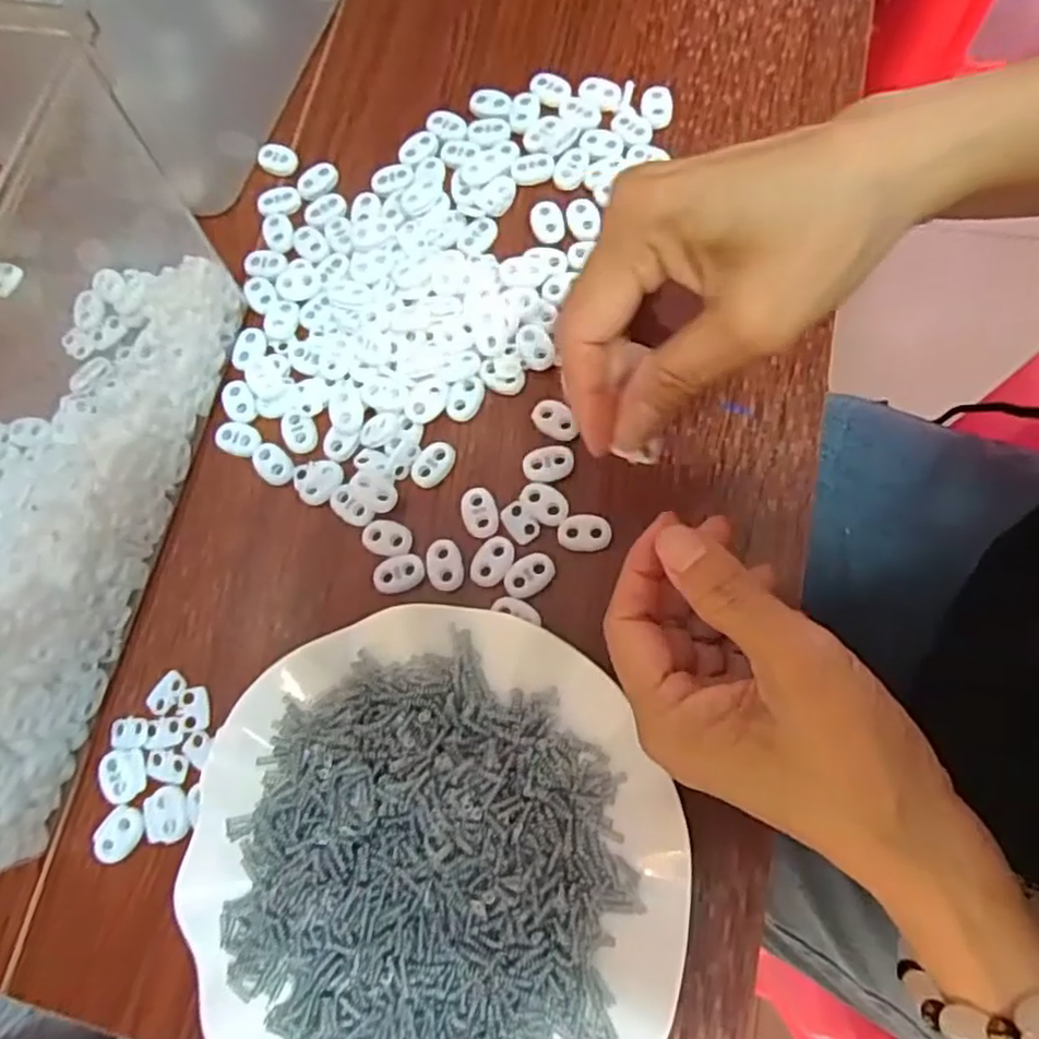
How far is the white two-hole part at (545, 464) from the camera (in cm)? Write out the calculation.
Opposite edges: (521, 464), (574, 464)
Actual span: about 2.3 cm
Span in the image = 574 - 521 = 53 px
Focal length: about 720 px
Distance from the camera = focal length * actual span / span in the image = 720 * 2.3 / 53 = 31.2 cm
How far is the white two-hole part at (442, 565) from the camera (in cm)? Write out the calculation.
Opposite edges: (444, 538), (444, 591)
Actual span: about 2.3 cm
Span in the image = 591 - 538 = 53 px
Distance from the camera = focal length * actual span / span in the image = 720 * 2.3 / 53 = 31.2 cm
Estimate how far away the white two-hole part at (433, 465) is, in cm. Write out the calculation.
Opposite edges: (447, 443), (418, 486)
Actual span: about 2.4 cm
Span in the image = sqrt((447 - 418)^2 + (486 - 443)^2) = 52 px
Distance from the camera = focal length * actual span / span in the image = 720 * 2.4 / 52 = 33.2 cm
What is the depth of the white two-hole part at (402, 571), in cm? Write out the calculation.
Opposite edges: (373, 574), (425, 574)
Actual span: about 2.3 cm
Span in the image = 425 - 373 = 52 px
Distance from the camera = focal length * actual span / span in the image = 720 * 2.3 / 52 = 31.8 cm
